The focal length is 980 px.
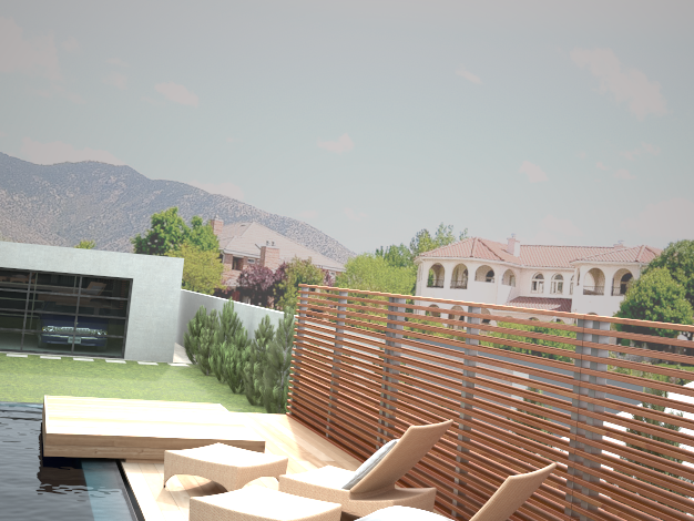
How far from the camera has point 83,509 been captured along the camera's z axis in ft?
24.1

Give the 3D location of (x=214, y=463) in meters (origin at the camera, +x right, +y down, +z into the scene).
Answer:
(-1.06, 1.62, 8.01)

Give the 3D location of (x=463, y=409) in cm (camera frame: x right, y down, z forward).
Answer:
(94, 119, 797)

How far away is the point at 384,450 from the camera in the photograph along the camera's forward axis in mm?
7333

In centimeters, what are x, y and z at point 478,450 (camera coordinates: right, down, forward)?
(101, 146, 765)

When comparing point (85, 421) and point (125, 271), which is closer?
point (85, 421)

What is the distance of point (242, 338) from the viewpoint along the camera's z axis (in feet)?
67.9

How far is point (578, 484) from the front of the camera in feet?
21.0

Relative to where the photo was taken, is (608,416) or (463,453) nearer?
(608,416)

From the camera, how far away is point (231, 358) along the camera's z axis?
20406 mm

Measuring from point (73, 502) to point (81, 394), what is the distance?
1118 centimetres

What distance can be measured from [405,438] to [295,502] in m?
0.90

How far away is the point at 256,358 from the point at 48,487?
35.8 ft

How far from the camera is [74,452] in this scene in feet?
29.5

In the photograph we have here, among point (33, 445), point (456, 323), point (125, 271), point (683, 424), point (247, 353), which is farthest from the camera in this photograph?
point (125, 271)

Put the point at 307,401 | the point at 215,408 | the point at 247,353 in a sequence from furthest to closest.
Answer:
the point at 247,353 → the point at 307,401 → the point at 215,408

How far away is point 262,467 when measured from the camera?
817 cm

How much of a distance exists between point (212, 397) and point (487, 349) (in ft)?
41.4

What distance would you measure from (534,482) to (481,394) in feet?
6.05

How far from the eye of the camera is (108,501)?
7665 mm

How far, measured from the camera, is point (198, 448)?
8.62 m

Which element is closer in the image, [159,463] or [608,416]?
[608,416]

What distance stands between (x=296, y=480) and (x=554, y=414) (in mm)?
2103
